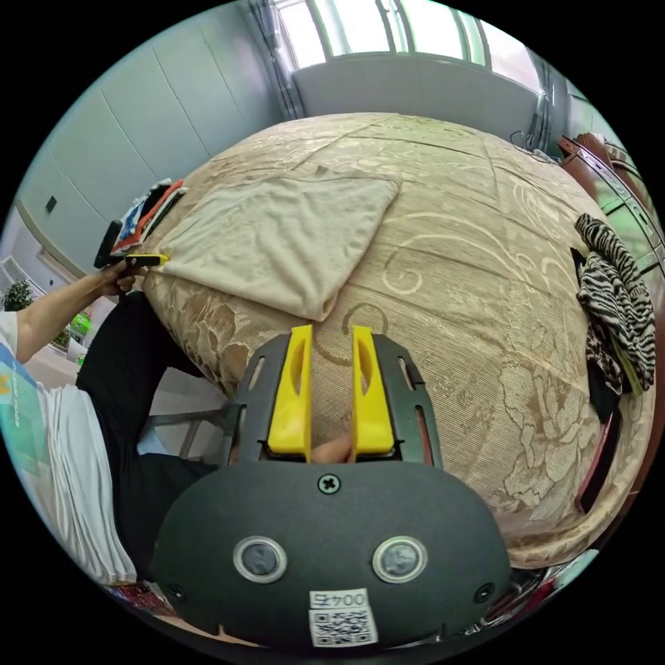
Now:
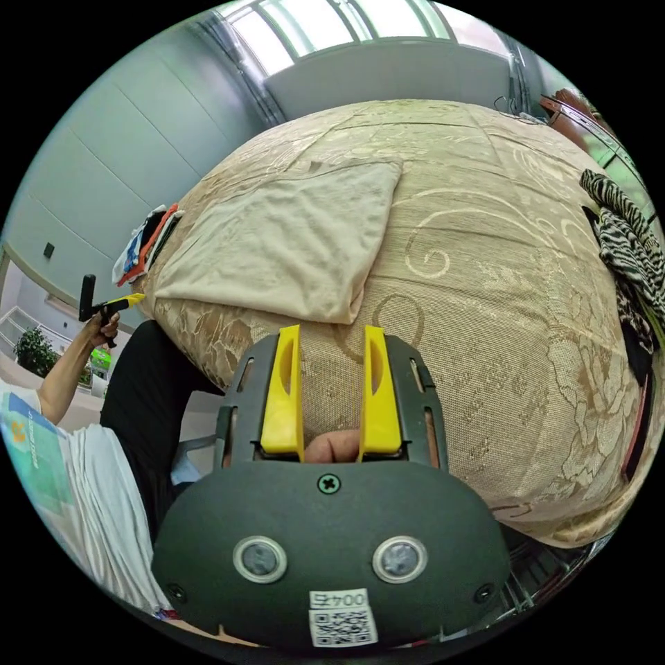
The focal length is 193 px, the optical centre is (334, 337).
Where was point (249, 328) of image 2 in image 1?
[233, 314]
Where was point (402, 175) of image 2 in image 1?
[398, 194]
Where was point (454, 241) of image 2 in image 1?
[430, 264]
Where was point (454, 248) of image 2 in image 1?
[428, 270]
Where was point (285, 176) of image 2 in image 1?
[291, 175]
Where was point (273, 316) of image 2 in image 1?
[256, 306]
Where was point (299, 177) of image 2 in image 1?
[304, 179]
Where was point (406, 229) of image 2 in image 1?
[389, 246]
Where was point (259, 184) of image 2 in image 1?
[265, 178]
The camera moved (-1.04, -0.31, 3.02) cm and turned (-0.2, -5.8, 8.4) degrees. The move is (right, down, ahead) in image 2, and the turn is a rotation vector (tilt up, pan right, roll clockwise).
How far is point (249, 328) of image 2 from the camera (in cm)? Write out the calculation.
In image 1: (233, 314)
Lens distortion: too large to triangulate
Depth by eye ≈ 26.2 cm
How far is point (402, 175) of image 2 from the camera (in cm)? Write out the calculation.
In image 1: (398, 194)
Lens distortion: too large to triangulate
Depth by eye ≈ 29.8 cm
